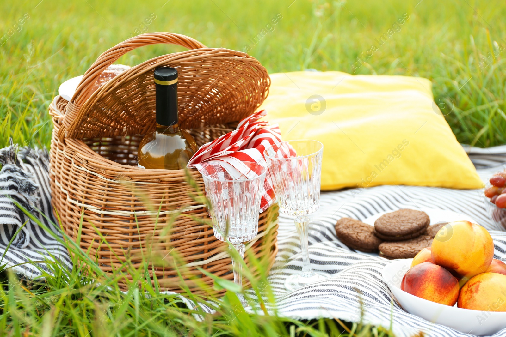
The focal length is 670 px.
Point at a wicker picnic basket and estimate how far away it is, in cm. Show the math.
Position in the image: (151, 194)
Opposite edges: (124, 287), (173, 34)
Apparent size = sqrt((173 - 124)**2 + (287 - 34)**2) = 258 px
Physical size ~ 37.5 cm
Distance from the camera = focal length * physical size / apparent size = 670 * 37.5 / 258 = 97.4 cm
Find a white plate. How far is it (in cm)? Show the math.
Position in the image: (431, 214)
Opposite edges: (355, 250), (475, 221)
Apparent size = sqrt((475 - 355)**2 + (250 - 221)**2) = 123 px
Physical size ~ 21.7 cm
Distance from the camera = focal length * physical size / apparent size = 670 * 21.7 / 123 = 118.2 cm
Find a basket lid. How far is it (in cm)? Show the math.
Position in the image: (135, 90)
Opposite edges: (65, 108), (266, 73)
Apparent size = sqrt((266 - 65)**2 + (108 - 73)**2) = 204 px
Physical size ~ 31.4 cm
Distance from the camera = focal length * physical size / apparent size = 670 * 31.4 / 204 = 103.1 cm
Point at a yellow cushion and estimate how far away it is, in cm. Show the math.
Position in the image: (371, 129)
Opposite edges: (270, 92), (482, 182)
Apparent size = sqrt((482 - 270)**2 + (182 - 92)**2) = 230 px
Physical size ~ 47.6 cm
Distance from the camera = focal length * physical size / apparent size = 670 * 47.6 / 230 = 138.7 cm
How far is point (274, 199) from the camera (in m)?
0.99
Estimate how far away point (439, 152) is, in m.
1.34
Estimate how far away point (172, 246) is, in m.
0.94
